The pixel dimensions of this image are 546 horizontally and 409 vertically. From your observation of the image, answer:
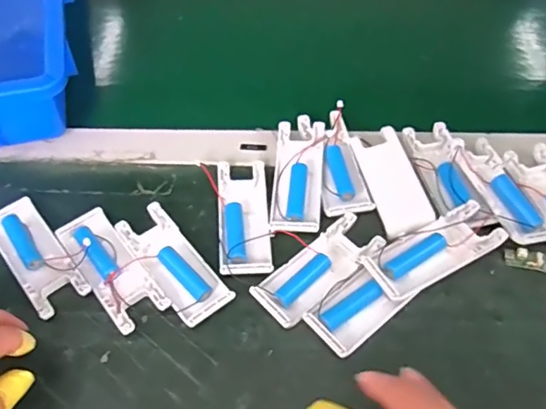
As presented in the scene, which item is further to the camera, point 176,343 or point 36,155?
point 36,155

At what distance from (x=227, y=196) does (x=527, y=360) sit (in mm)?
246

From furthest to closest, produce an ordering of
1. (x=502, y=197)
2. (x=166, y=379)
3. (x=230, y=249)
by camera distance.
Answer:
(x=502, y=197), (x=230, y=249), (x=166, y=379)

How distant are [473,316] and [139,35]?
58.8cm

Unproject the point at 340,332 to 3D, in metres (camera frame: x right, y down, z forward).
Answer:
(0.046, 0.088, 0.360)

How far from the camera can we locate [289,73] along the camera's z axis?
2.850ft

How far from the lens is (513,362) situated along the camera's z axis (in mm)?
358

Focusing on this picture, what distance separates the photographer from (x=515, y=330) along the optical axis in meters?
0.37

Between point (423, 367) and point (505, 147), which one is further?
point (505, 147)

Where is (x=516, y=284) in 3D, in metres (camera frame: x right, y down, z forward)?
(0.178, 0.060, 0.396)

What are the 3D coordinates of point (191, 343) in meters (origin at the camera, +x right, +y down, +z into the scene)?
(-0.057, 0.096, 0.353)

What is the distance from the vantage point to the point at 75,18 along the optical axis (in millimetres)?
670

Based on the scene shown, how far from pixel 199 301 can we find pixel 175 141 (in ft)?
0.53

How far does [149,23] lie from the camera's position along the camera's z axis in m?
0.73

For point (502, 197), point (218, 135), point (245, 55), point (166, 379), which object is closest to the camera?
point (166, 379)

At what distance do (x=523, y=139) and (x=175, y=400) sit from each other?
14.06 inches

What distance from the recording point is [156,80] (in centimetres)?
79.4

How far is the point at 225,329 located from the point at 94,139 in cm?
21.4

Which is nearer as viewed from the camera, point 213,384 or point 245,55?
point 213,384

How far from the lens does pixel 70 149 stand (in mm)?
447

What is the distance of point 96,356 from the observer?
1.131ft

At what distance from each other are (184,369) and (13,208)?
188 millimetres

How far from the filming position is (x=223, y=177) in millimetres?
432
